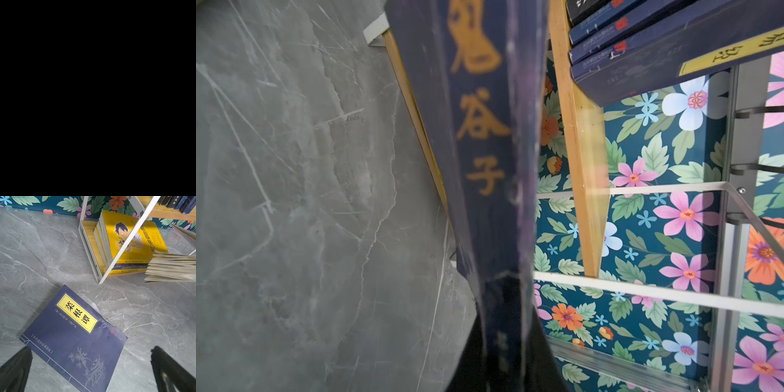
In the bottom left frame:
The side-to-side move that centers the gripper on the yellow book at (146, 235) is 6.7 inches right.
The side-to-side move that centers the gripper on the yellow title label at (77, 313) is 1.2 inches left.
Pointing the TCP at the yellow book at (146, 235) means moving it in the image up.
